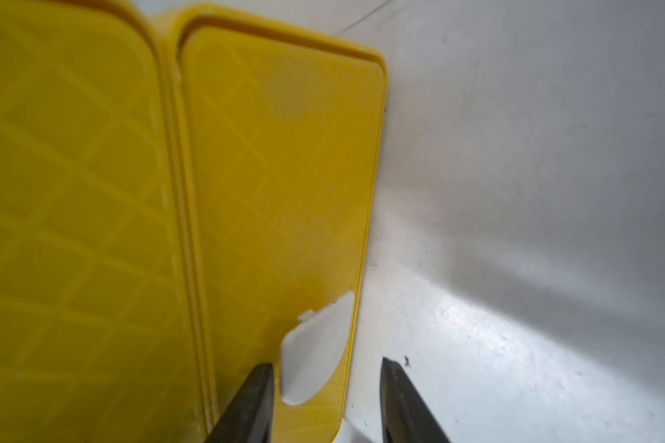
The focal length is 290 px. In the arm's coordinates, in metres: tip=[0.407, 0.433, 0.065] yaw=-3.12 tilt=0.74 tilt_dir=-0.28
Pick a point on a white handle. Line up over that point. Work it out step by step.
White handle: pixel (316, 350)
Going straight down, the gripper lands at: (395, 317)
Offset right in the image ≈ -0.014 m
Offset up in the image ≈ -0.003 m
Image right, in the arm's axes = (cos(yaw), sin(yaw)) = (cos(-3.12), sin(-3.12)) = (-1.000, -0.022)
Image up, in the arm's axes = (-sin(yaw), cos(yaw)) = (0.022, -1.000)
Move = offset right × image right + offset up × image up = -0.014 × (-1.000, -0.022) + (-0.003) × (0.022, -1.000) = (0.014, 0.003) m
Target = tip + move = (0.407, 0.433) + (0.014, 0.003) = (0.421, 0.436) m
Length of the move = √(0.014² + 0.003²) = 0.014 m
Lined up to begin with (within 0.02 m)? 0.014 < 0.02, so yes
